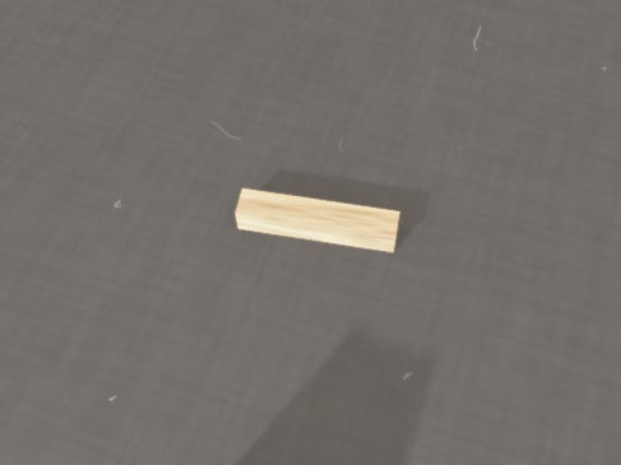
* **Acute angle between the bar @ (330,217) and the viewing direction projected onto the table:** 78°
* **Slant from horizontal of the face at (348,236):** 89°
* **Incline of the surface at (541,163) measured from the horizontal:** 0°
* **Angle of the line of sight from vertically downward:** 32°
